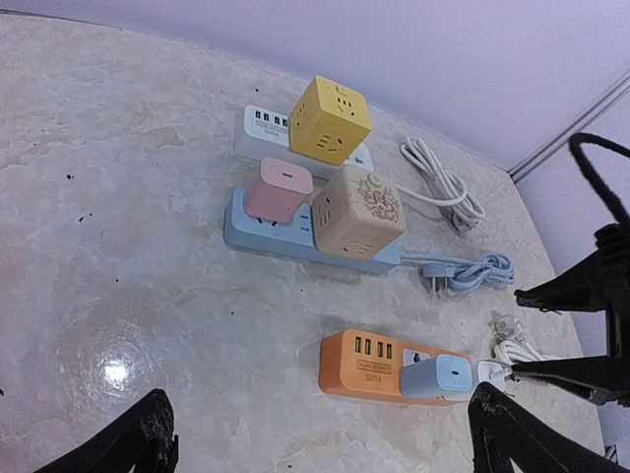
Q: After a horizontal flip of the picture, would the white power strip at (261, 130) sit further to the right or left than the orange power strip at (361, 364)?
A: right
Q: Which way, right or left, should the view swing so the shot moves off the white power strip at (261, 130) and onto the orange power strip at (361, 364)?
A: right
